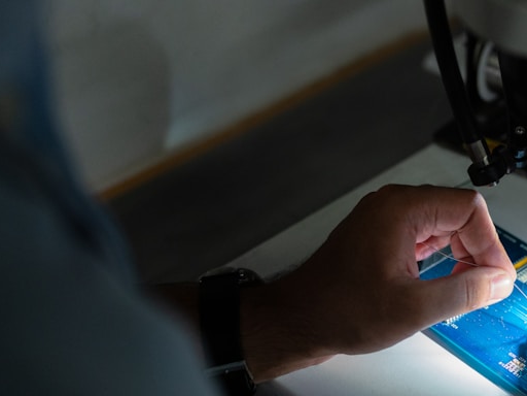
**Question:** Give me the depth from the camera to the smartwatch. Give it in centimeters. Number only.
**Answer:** 66

